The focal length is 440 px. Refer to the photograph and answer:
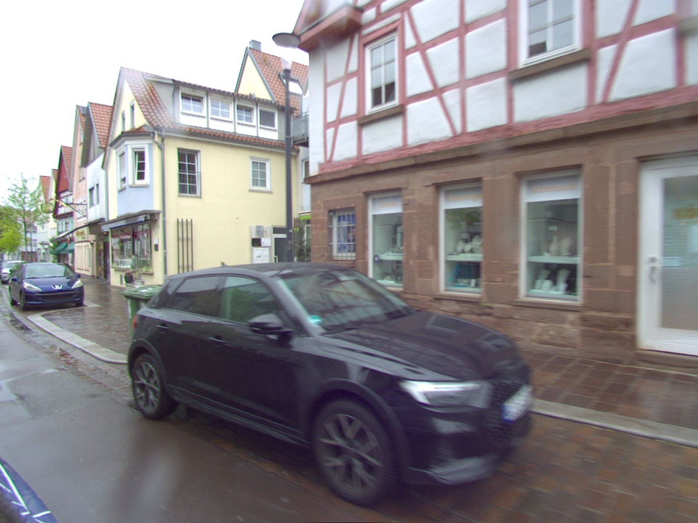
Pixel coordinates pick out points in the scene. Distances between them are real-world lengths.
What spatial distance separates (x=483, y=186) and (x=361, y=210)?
2.38 meters

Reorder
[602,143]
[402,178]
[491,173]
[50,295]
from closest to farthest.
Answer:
[602,143] → [491,173] → [402,178] → [50,295]

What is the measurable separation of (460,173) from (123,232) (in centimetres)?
2057

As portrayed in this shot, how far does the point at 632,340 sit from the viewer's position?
506 centimetres

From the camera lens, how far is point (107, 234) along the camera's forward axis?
84.5 ft

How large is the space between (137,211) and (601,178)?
17.0m

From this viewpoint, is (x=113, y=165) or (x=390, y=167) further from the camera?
(x=113, y=165)

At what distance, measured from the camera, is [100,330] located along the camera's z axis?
975 centimetres

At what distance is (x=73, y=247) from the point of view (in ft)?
143

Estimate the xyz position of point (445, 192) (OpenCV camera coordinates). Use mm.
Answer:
(1578, -1094, 7118)

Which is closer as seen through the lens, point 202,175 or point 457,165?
point 457,165

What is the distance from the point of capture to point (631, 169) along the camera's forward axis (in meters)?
5.05

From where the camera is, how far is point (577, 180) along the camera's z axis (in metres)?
5.68

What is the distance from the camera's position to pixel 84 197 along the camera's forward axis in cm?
3376

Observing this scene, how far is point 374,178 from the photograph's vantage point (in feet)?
26.1

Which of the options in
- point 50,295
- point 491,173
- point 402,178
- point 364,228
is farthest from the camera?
point 50,295

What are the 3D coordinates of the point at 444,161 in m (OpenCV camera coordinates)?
(1.52, -1.53, 6.86)

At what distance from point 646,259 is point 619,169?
42.6 inches

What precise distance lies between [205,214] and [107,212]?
35.0 feet

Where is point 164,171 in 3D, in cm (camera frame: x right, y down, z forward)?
(-727, -344, 1719)

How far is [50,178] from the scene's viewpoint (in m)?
51.8

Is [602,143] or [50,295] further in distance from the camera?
[50,295]

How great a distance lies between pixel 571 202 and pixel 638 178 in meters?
1.37
